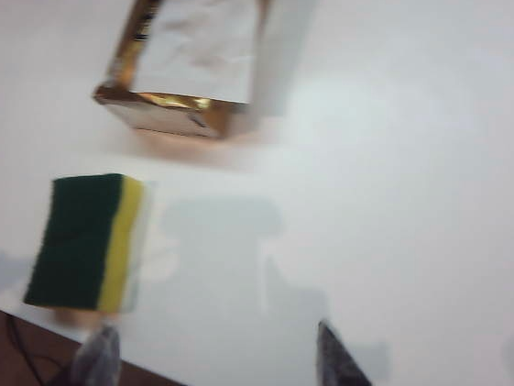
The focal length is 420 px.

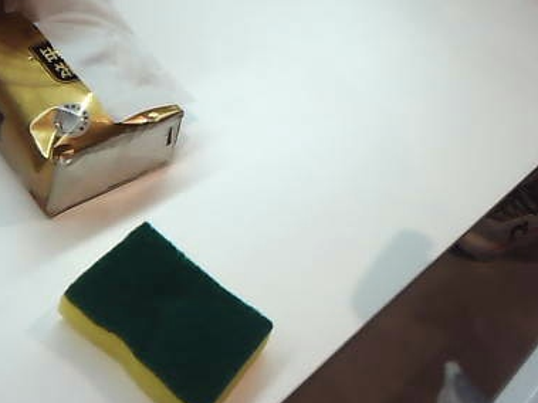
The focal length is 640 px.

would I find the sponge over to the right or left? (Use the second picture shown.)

Left

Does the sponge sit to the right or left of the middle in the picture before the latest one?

Left

